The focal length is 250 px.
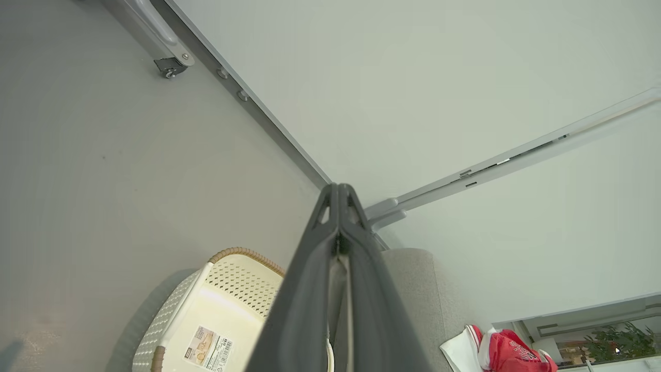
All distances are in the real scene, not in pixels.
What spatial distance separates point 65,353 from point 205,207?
35.0 centimetres

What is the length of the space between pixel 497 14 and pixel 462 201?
1.897 ft

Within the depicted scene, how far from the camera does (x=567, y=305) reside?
1.20 meters

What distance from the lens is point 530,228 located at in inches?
37.37

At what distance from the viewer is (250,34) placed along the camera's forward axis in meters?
0.69

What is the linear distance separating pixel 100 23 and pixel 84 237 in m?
0.53

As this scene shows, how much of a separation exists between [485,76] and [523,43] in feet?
0.35

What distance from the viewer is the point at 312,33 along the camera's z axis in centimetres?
66.7

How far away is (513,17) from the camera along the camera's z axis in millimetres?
575

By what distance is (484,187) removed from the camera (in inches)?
34.42

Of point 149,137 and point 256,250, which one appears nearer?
point 149,137

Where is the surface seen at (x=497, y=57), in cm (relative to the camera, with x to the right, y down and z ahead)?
(43.0, -36.4, 63.3)

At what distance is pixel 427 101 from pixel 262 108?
0.52 metres

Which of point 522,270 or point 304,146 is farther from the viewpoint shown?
point 522,270

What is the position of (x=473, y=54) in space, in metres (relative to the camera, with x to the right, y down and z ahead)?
(0.368, -0.373, 0.638)

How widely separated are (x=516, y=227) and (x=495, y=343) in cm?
57.7

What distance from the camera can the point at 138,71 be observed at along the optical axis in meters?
0.60

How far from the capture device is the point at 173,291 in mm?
443

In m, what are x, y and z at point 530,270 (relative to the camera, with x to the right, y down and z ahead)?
(0.883, 0.324, 1.090)

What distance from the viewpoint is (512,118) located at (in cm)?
72.0

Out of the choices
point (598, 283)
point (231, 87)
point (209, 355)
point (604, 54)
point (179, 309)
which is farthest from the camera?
point (598, 283)

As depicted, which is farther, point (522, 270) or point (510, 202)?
point (522, 270)

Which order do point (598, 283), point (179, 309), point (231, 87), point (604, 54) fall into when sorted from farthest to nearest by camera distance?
point (598, 283) → point (231, 87) → point (604, 54) → point (179, 309)
